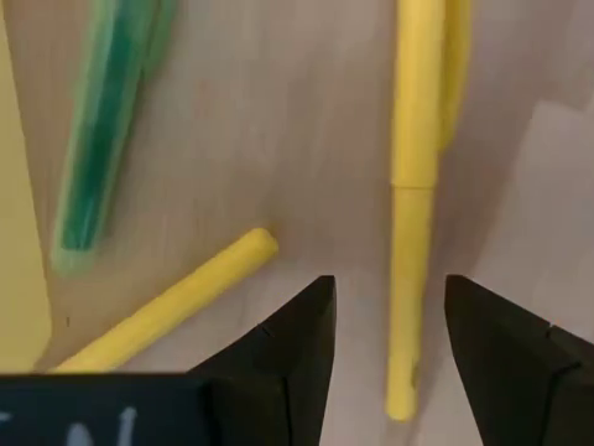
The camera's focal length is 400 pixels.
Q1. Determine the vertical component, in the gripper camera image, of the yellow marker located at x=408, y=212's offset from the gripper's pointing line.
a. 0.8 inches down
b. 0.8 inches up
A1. b

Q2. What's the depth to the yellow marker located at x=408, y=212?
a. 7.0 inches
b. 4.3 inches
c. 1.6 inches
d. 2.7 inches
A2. b

